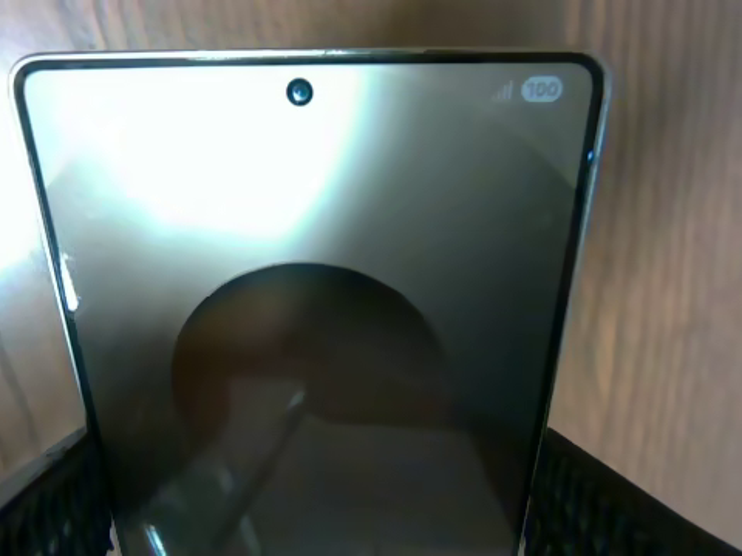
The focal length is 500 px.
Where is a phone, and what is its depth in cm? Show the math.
Position in the image: (313, 206)
Edge pixels: (61, 303), (566, 303)
Size in pixels = 566 − 61 = 505 px
True size ≈ 7.2 cm
Distance from the camera = focal length × true size / size in pixels = 500 × 7.2 / 505 = 7.1 cm
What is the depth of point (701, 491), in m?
0.335
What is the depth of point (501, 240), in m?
0.068
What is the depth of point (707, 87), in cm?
23.5
